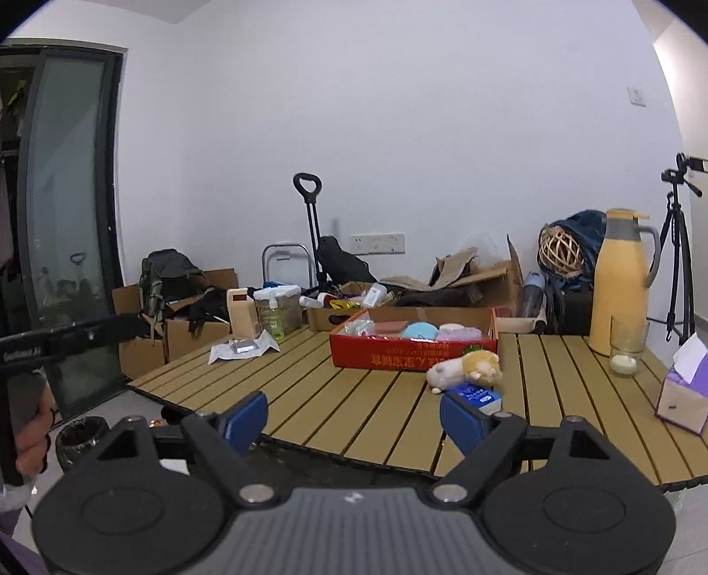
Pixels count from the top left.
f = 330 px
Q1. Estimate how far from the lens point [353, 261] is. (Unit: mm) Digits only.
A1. 1291

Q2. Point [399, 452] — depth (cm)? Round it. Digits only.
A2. 39

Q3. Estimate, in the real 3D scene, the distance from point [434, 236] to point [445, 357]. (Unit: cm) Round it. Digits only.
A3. 87

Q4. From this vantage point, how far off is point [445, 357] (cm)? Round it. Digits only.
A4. 58

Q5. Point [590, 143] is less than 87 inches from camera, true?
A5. Yes

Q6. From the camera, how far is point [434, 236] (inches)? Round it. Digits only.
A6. 52

